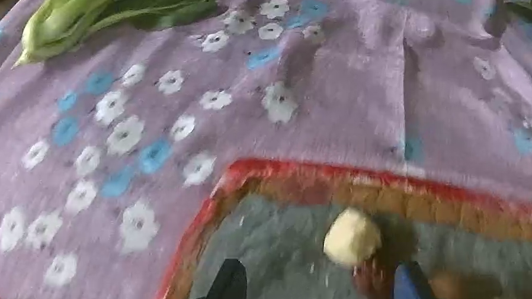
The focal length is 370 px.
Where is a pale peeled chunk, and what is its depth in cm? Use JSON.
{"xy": [354, 239], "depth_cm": 15.9}
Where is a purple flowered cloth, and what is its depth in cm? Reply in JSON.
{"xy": [58, 180], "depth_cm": 18.1}
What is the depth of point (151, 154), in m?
0.20
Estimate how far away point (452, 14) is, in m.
0.30
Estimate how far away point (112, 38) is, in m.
0.24
